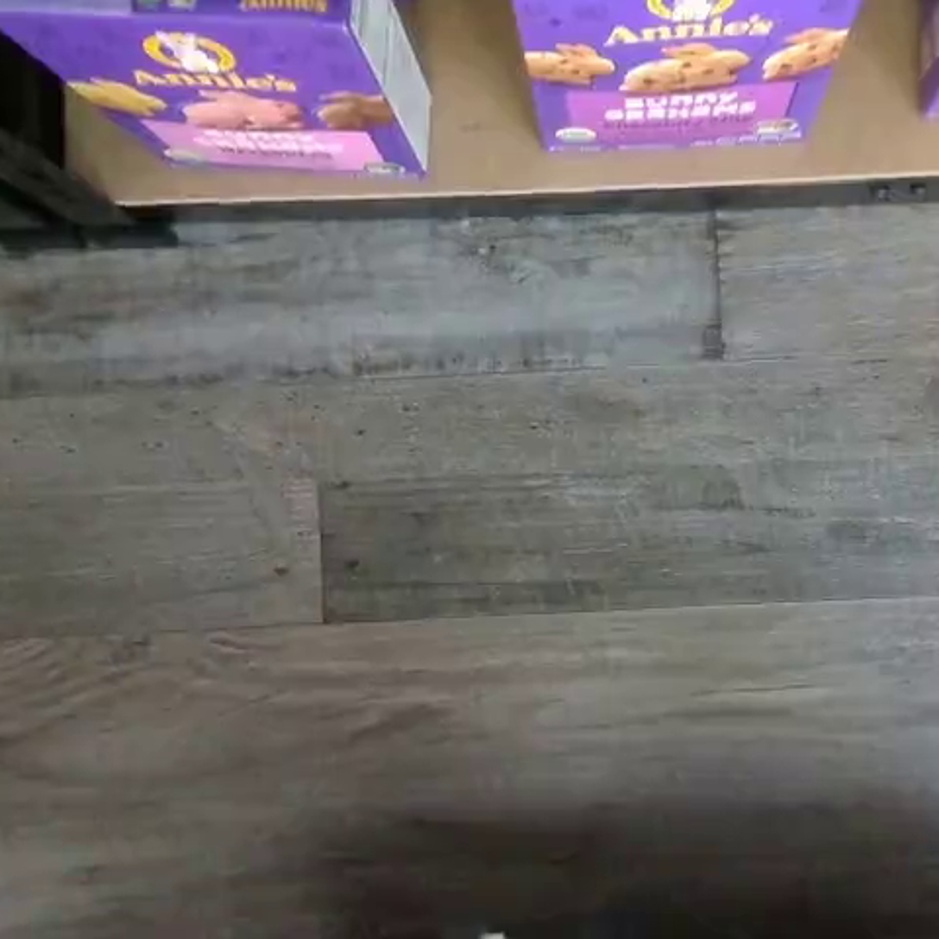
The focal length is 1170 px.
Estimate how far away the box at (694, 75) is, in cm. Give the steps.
True span ≈ 13.6 cm
Edges: (529, 75), (830, 75)
Span in the image = 830 - 529 = 301 px
Depth = focal length × true span / span in the image = 1170 × 13.6 / 301 = 52.9 cm
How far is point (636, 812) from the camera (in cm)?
67.1
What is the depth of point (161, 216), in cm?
69.2
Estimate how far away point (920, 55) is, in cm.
61.8
